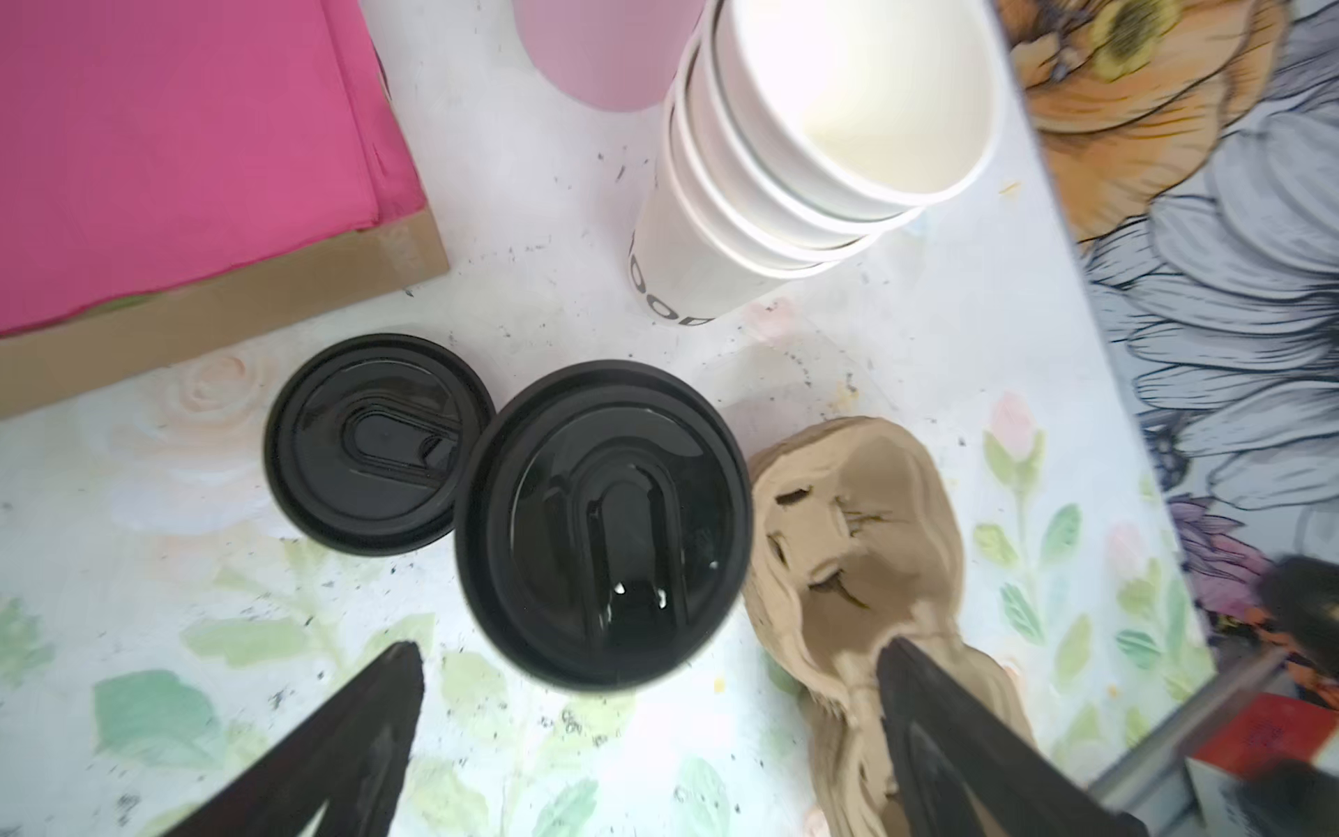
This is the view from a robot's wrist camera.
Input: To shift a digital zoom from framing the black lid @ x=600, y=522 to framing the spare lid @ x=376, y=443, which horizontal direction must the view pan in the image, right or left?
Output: left
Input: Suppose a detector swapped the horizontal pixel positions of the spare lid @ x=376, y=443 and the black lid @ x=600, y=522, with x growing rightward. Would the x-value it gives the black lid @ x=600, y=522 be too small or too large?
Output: too small
